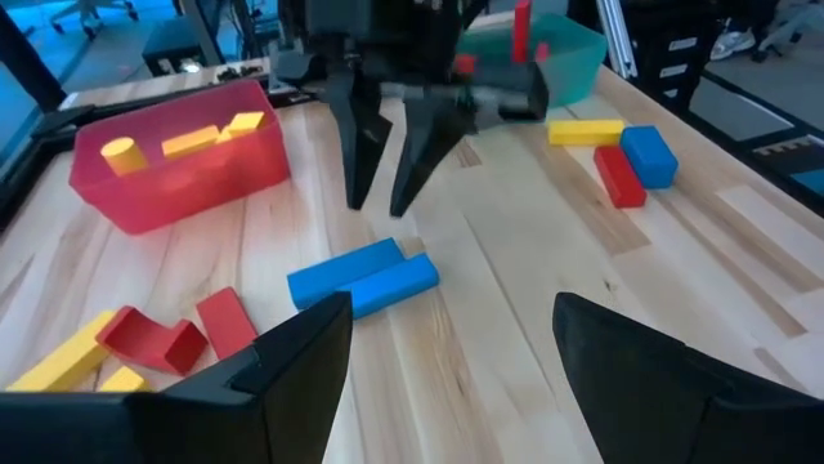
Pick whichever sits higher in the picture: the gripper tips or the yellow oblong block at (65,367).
the gripper tips
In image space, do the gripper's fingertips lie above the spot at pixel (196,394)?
yes
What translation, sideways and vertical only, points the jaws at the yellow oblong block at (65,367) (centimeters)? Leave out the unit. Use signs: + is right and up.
-25.3, -12.7
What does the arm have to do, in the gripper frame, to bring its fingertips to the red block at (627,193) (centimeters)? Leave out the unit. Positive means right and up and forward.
17.2, -3.3, 25.4
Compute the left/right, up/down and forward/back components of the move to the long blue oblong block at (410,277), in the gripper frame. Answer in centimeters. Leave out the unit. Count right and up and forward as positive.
-1.5, -8.2, 19.0
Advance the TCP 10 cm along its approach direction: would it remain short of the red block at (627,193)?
yes
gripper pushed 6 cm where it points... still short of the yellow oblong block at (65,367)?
yes
